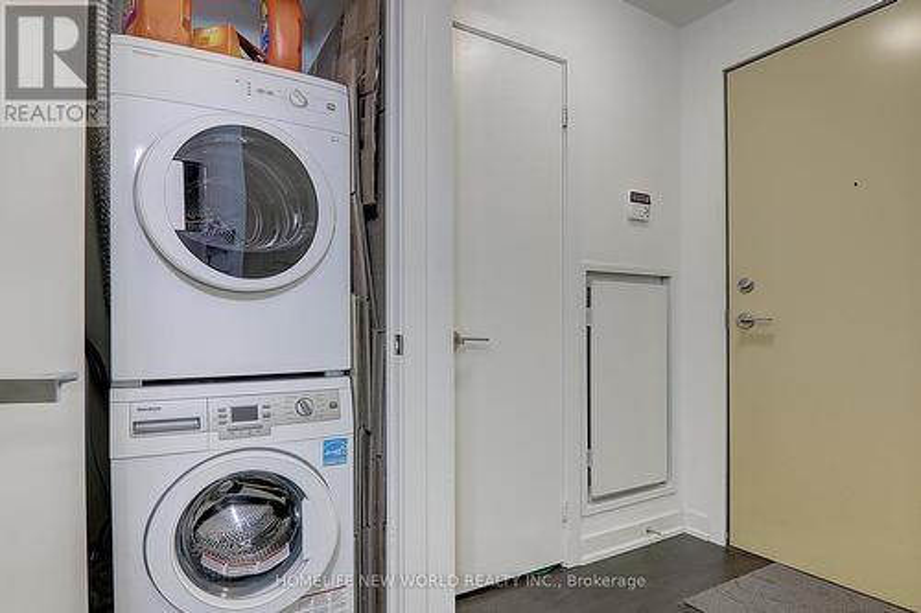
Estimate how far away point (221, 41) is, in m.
1.573
